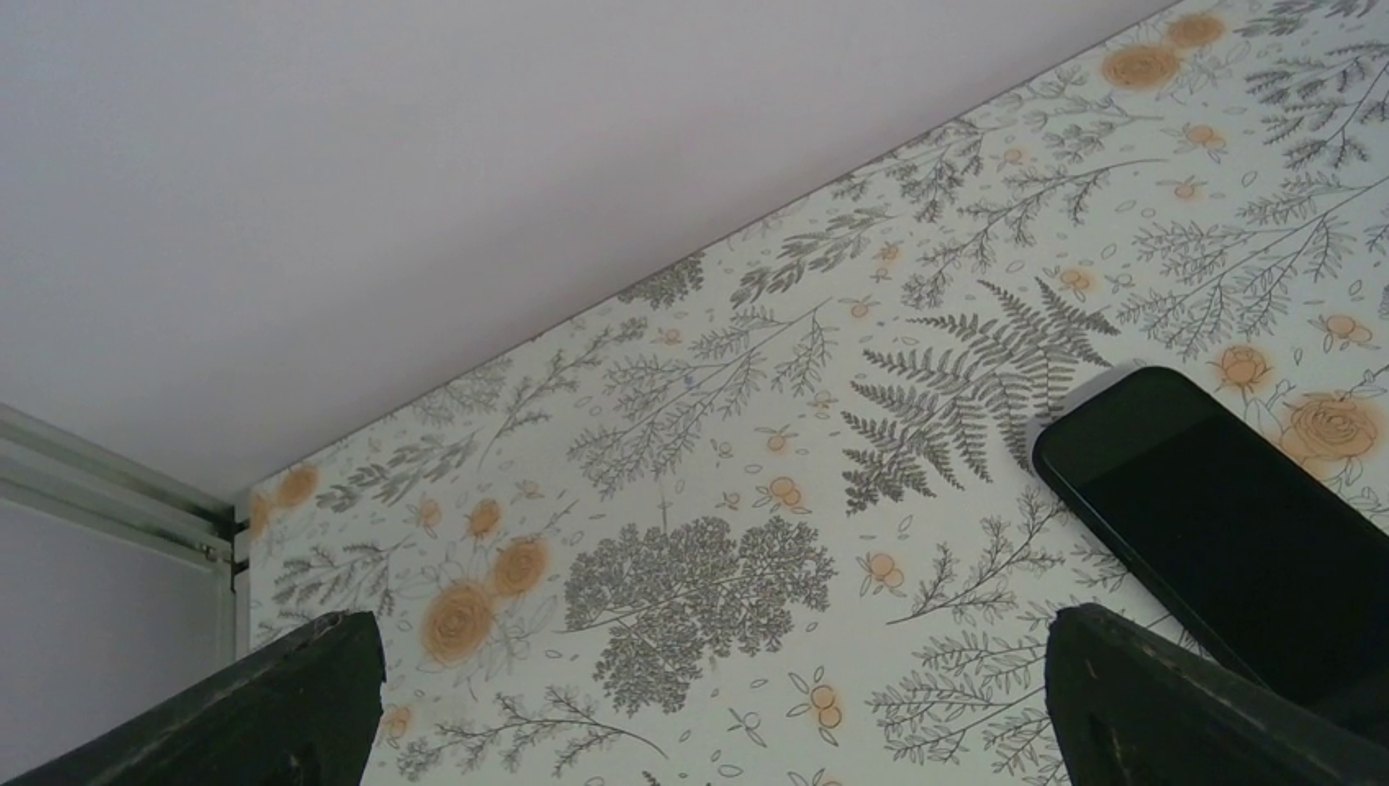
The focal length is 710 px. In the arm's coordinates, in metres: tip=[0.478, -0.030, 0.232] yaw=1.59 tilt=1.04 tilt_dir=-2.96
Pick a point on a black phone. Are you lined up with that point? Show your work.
Black phone: pixel (1257, 555)
Going straight down, the gripper lands at: (868, 783)
Error right in the image ≈ 0.155 m
Error up in the image ≈ 0.070 m
Image right, in the arm's axes = (cos(yaw), sin(yaw)) = (cos(1.59), sin(1.59)) = (-0.019, 1.000)
Image up, in the arm's axes = (-sin(yaw), cos(yaw)) = (-1.000, -0.019)
Move = error right × image right + error up × image up = 0.155 × (-0.019, 1.000) + 0.070 × (-1.000, -0.019) = (-0.073, 0.154) m
Target = tip + move = (0.478, -0.030) + (-0.073, 0.154) = (0.405, 0.124) m
Distance to move = √((-0.073)² + 0.154²) = 0.170 m
Lined up (within 0.02 m)? 0.170 ≥ 0.02, so no
